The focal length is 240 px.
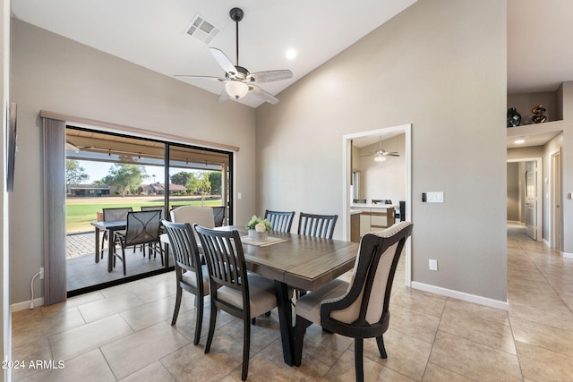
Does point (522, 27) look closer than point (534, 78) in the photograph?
Yes

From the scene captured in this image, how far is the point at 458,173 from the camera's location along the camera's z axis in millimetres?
2785

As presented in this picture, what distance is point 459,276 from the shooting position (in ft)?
9.16

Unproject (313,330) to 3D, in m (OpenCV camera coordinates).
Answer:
(0.25, 1.26, 2.19)

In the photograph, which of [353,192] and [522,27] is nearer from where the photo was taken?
[522,27]

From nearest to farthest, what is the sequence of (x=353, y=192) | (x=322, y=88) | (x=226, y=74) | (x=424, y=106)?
(x=226, y=74) < (x=424, y=106) < (x=322, y=88) < (x=353, y=192)

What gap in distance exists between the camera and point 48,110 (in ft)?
8.72

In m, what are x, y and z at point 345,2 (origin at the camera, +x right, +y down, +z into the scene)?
(0.70, -2.27, 2.91)

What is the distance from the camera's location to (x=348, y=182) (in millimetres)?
3729

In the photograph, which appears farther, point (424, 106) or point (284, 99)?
point (284, 99)

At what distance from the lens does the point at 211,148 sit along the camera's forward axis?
14.1 feet

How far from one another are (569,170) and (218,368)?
6242 mm

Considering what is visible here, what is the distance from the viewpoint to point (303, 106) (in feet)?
13.9

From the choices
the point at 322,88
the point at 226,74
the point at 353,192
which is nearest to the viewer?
the point at 226,74

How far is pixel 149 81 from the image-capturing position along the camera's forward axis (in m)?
3.44

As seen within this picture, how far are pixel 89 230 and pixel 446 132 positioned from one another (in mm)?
5093

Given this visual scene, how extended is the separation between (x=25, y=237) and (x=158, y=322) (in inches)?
68.1

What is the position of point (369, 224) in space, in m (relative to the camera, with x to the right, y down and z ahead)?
(1.98, 0.81, 5.79)

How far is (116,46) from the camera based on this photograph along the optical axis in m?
2.99

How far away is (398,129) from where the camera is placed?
3.18 meters

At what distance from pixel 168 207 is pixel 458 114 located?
4139 mm

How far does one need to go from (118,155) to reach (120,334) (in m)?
2.41

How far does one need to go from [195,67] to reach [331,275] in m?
3.42
